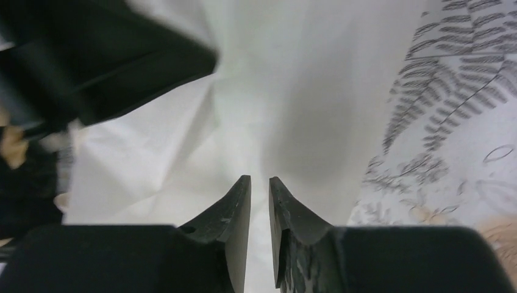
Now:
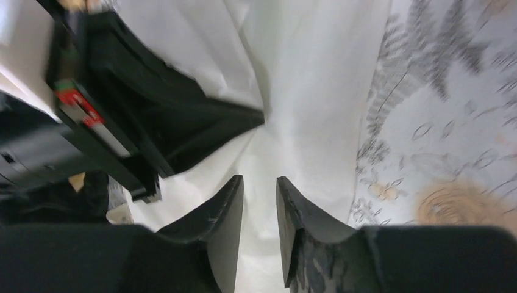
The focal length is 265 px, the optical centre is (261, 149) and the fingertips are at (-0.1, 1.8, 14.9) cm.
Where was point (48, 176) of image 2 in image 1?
out of view
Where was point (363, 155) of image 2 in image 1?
[411, 173]
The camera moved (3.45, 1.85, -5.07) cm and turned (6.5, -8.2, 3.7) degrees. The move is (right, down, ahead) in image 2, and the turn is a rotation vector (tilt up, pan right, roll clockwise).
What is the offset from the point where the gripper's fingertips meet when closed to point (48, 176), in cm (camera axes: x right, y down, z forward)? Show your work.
In image 1: out of view, so can't triangulate
Estimated depth ≈ 14.3 cm
Right of the camera ≈ -11.7 cm
Down from the camera ≈ 1.5 cm
From the fingertips = (right, down, depth) - fingertips = (-11.7, 1.5, 14.3) - (-0.1, 1.8, 14.9) = (-11.6, -0.3, -0.6) cm
Between the fingers? no
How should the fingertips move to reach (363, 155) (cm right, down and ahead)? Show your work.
In image 1: (411, 173)
Lens distortion: small
With the camera's turn undone = (411, 173) rotated by (-6.5, 8.2, -3.7) degrees = (471, 196)
Parallax in x = 471 - 363 = 108 px
Pixels from centre = 471 - 261 = 210 px
Depth = (focal length × move right - pixels from centre × move ahead) / parallax = (265 × 3.45 - 210 × (-5.07)) / 108 = (914.25 - (-1064.7)) / 108 = 1978.95 / 108 = 18.3 cm
Right of the camera = (x - centre x) × depth / focal length = (363 - 261) × 18.3 / 265 = 7.0 cm
Down from the camera = (y - centre y) × depth / focal length = (155 - 149) × 18.3 / 265 = 0.4 cm
From the fingertips = (right, down, depth) - fingertips = (7.0, 0.4, 18.3) - (-0.1, 1.8, 14.9) = (7.1, -1.4, 3.4) cm
Between the fingers? no
